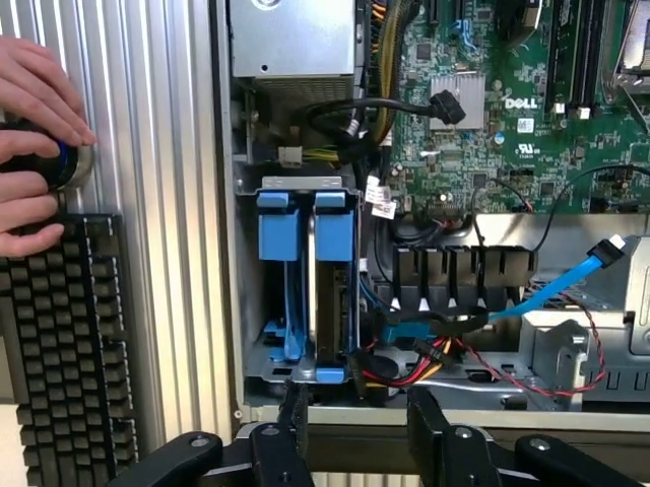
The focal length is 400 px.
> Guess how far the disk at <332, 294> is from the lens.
Close to 9.4 in.
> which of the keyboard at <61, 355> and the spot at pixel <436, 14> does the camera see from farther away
The keyboard at <61, 355> is further.
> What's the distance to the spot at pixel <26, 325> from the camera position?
Close to 15.3 in.
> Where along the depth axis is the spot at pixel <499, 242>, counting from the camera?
Somewhere near 14.7 in.
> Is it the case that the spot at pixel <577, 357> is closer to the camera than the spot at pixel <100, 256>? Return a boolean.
true
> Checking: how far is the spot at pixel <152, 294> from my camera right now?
16.1 in from the camera.
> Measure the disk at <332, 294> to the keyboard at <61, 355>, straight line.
I'd say 12.6 in.
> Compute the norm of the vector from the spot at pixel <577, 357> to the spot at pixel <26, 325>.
It comes to 18.3 in.
